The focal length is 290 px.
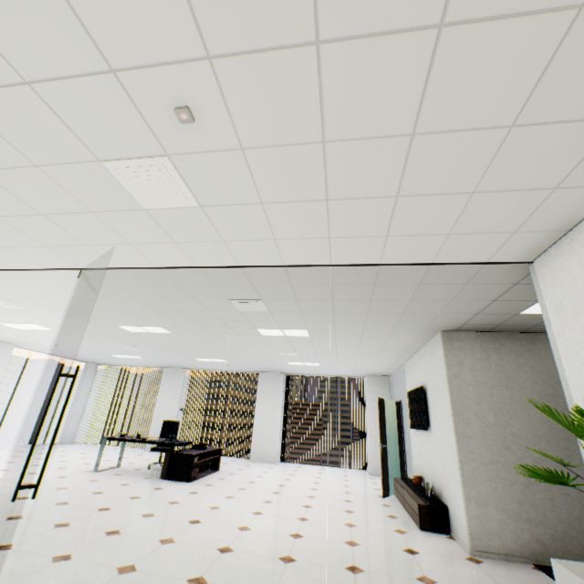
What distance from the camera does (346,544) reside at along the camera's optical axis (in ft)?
12.7

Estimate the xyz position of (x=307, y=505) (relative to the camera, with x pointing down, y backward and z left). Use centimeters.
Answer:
(397, -541, -30)

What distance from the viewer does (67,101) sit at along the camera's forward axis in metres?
1.59

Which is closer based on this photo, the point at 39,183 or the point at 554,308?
the point at 39,183

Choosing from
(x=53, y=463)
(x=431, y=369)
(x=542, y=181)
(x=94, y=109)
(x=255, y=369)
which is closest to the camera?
(x=94, y=109)

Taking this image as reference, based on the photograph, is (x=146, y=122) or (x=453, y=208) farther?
(x=453, y=208)

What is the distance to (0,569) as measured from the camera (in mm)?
2752

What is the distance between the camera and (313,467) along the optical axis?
9.62 m

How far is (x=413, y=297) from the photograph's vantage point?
3746 mm

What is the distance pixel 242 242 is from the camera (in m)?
2.79

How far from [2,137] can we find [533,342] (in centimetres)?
660

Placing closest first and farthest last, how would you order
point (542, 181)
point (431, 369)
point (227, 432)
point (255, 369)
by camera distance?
point (542, 181) < point (431, 369) < point (255, 369) < point (227, 432)

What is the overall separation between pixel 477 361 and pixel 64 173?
565 centimetres

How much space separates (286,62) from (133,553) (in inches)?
185

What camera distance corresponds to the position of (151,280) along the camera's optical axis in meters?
3.78

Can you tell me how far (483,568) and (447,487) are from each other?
120cm

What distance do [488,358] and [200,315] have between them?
4.79m

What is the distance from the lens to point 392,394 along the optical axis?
31.0 ft

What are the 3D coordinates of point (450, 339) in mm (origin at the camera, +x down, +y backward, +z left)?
(801, -4883, -2647)

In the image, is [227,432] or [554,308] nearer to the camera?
[554,308]

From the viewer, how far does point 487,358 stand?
15.4ft

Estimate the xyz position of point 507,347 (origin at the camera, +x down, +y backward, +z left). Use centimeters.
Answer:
(89, -471, -348)

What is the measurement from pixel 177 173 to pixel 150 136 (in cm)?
29
